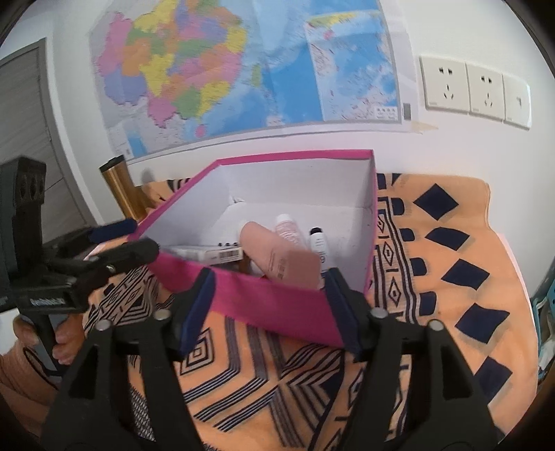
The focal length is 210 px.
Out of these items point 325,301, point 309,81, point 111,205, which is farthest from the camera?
point 111,205

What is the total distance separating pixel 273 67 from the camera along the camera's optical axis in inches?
11.81

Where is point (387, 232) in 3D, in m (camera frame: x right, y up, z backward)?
(0.182, -0.022, -0.293)

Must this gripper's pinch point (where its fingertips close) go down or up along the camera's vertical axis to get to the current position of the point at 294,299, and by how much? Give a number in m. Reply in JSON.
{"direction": "down", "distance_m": 0.021}

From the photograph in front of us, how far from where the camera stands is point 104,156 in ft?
2.353

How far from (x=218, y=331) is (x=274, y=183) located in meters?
0.264

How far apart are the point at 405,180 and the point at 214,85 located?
0.395 m

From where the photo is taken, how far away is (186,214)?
13.67 inches

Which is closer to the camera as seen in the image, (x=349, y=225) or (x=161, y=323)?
(x=161, y=323)

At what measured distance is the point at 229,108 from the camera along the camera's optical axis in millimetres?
379

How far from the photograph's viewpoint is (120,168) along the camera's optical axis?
45.5 cm

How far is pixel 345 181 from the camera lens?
321 mm

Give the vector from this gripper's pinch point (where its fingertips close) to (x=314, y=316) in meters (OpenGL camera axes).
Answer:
(0.033, -0.038, -0.019)

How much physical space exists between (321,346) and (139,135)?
688 millimetres

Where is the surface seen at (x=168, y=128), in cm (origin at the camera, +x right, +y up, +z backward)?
(-26.0, 23.1, -47.6)

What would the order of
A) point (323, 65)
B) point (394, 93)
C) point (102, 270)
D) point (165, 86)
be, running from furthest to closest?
point (165, 86) → point (323, 65) → point (394, 93) → point (102, 270)

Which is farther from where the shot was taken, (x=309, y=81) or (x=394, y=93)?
(x=309, y=81)

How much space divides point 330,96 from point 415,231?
0.254m

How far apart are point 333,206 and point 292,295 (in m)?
0.253

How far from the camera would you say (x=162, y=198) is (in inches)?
22.29

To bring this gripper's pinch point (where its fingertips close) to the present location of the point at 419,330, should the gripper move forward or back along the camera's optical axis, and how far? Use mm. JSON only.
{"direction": "back", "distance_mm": 72}

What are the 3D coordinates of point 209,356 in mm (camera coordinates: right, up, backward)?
(-66, -155, -196)

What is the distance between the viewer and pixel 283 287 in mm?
137

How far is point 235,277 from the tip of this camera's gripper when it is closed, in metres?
0.036

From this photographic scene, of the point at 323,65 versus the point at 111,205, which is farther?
the point at 111,205

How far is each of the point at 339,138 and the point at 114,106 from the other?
71.3cm

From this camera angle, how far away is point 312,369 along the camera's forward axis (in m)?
0.162
